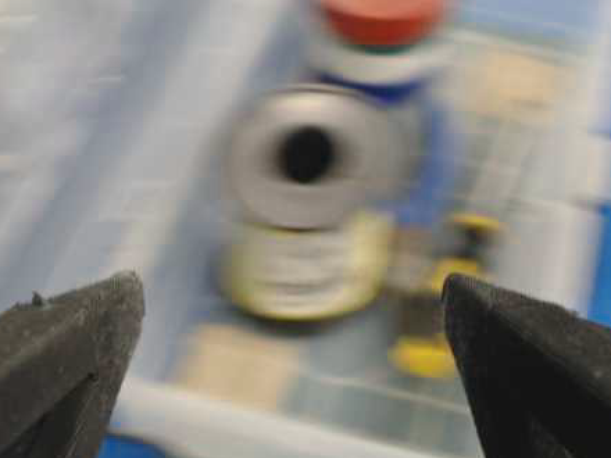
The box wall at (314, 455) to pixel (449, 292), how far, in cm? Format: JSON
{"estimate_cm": 19.5}
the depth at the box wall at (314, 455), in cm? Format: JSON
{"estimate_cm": 34.0}
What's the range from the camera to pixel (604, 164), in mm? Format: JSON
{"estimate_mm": 393}
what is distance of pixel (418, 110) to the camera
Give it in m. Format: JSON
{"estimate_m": 0.503}
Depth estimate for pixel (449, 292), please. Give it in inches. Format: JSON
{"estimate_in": 6.4}
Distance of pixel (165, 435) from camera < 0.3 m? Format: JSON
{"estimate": false}
